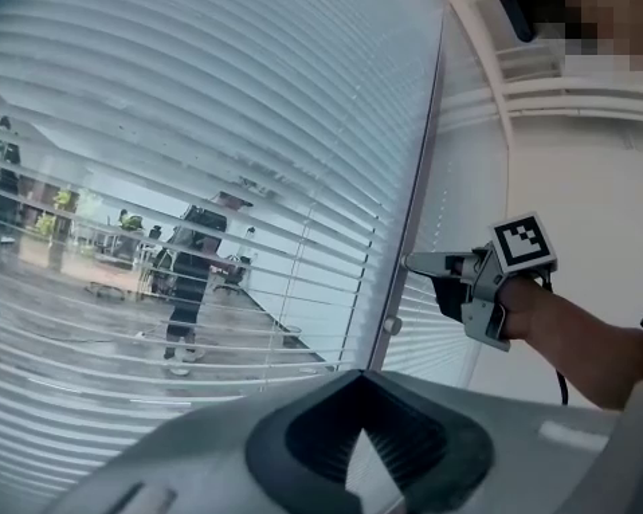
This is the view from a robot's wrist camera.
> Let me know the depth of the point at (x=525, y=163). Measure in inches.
Roughly 40.0 inches.
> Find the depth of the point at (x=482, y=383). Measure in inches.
I'd say 34.2 inches.
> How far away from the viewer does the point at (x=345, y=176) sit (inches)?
Approximately 10.8 inches.
